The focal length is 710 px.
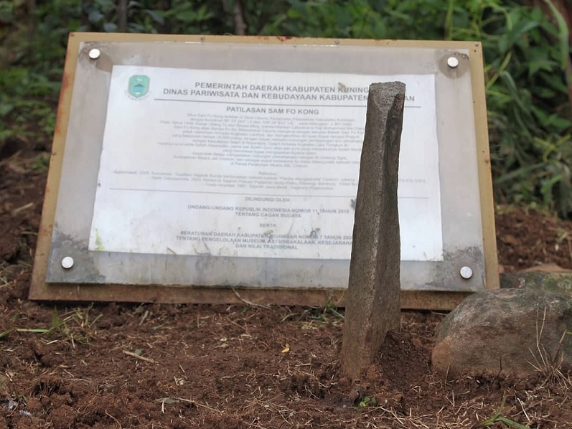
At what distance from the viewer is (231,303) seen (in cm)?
295

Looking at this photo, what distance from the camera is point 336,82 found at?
317 centimetres

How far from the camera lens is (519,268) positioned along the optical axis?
11.6 ft

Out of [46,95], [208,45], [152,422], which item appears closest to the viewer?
[152,422]

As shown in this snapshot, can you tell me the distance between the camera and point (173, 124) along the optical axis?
3096mm

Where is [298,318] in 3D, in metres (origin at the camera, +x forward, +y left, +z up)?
(2.88, -0.05, -0.42)

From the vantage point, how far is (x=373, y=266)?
213 cm

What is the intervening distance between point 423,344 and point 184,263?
1096mm

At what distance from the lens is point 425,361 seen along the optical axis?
220 cm

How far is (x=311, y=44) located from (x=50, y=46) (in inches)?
101

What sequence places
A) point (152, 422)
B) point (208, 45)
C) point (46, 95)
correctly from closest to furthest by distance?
point (152, 422)
point (208, 45)
point (46, 95)

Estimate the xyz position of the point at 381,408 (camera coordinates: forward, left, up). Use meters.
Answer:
(2.00, -0.27, -0.55)

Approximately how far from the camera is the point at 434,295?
9.58 ft

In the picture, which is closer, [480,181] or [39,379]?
[39,379]

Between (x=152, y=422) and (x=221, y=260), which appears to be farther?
(x=221, y=260)

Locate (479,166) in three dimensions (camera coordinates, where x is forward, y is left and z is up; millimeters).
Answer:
(3054, -827, 207)

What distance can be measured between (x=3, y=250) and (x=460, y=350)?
2.22 m

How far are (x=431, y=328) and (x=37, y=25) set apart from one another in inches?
157

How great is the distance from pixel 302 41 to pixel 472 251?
47.6 inches

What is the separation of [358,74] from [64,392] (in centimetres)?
184

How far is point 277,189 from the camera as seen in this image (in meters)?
3.01

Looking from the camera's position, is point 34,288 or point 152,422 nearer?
point 152,422

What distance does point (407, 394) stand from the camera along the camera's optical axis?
208 cm
